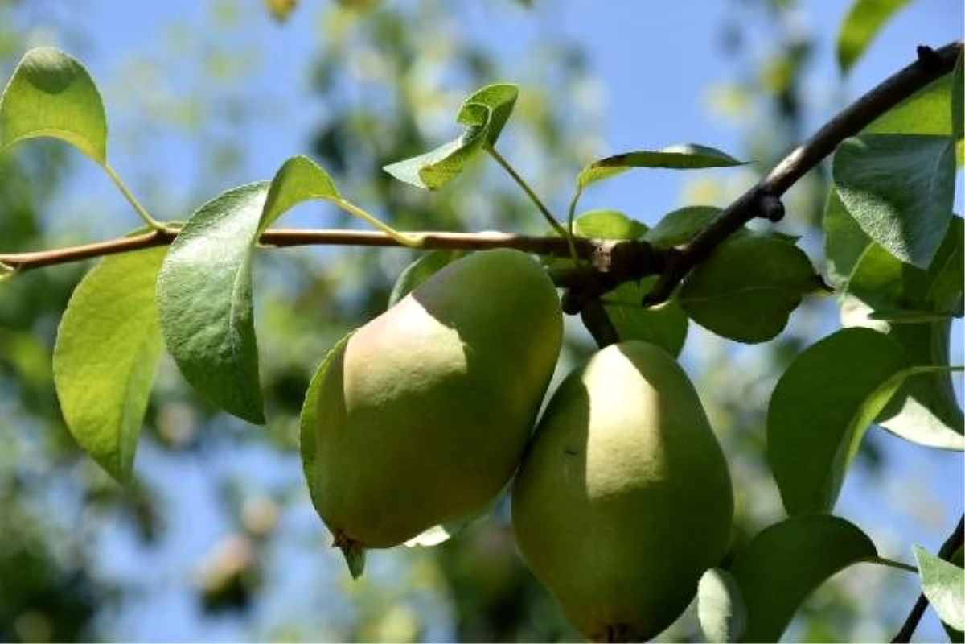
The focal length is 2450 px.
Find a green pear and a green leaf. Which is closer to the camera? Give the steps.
Green pear: pixel (433, 400), depth ≈ 56.5 cm
Green leaf: pixel (313, 445), depth ≈ 62.7 cm
Compare the depths: 56.5 < 62.7
Closer: green pear
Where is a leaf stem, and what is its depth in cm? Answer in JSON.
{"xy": [527, 191], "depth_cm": 65.8}
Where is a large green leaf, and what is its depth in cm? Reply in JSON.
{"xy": [215, 301], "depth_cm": 58.4}
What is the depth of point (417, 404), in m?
0.564
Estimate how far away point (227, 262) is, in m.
0.593
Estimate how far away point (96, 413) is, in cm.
67.3
